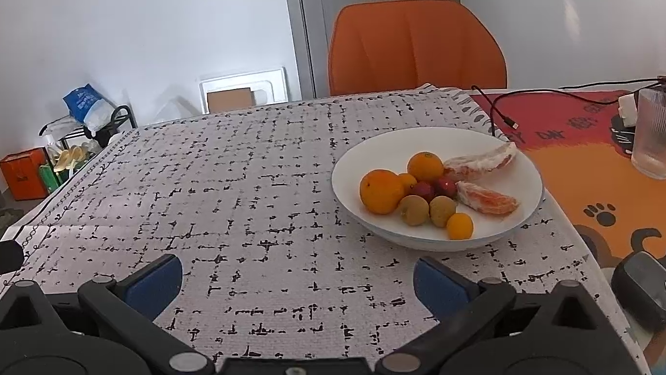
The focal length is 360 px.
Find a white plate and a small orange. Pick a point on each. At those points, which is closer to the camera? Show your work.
White plate: at (392, 150), depth ~ 39.4 cm
Small orange: at (381, 189), depth ~ 31.5 cm
Compare the depths: 31.5 < 39.4
Answer: small orange
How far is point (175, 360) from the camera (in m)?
0.06
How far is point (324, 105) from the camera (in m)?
0.62
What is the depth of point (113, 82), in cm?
188.4
